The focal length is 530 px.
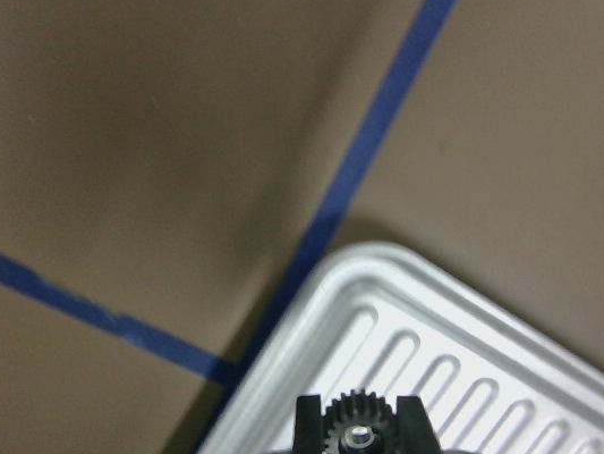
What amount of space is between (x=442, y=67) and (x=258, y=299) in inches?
4.63

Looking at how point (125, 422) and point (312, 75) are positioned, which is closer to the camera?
point (312, 75)

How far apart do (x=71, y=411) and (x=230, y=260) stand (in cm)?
9.3

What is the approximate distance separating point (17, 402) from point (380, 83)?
195 mm

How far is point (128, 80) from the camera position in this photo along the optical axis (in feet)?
0.651

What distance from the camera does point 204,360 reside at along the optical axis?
0.729 feet

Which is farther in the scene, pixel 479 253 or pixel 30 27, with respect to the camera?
pixel 479 253

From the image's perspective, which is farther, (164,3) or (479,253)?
(479,253)

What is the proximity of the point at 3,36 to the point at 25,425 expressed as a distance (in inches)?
6.04

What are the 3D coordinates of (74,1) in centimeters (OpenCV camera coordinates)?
(-8.1, -8.0, 19.2)

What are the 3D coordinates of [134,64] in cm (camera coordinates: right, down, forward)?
(-6.2, -6.0, 19.8)

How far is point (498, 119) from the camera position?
0.209 metres

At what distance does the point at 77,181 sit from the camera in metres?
0.204

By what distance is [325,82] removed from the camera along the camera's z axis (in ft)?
0.664

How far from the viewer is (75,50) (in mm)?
195

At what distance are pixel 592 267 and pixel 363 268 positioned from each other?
10.2 centimetres

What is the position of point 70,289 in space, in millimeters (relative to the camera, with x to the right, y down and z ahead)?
(-92, 25, 212)

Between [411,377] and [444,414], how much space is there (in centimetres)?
2.5

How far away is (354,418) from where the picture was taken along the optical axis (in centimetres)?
14.0

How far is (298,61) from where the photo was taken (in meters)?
0.201

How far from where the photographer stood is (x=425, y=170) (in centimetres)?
21.1
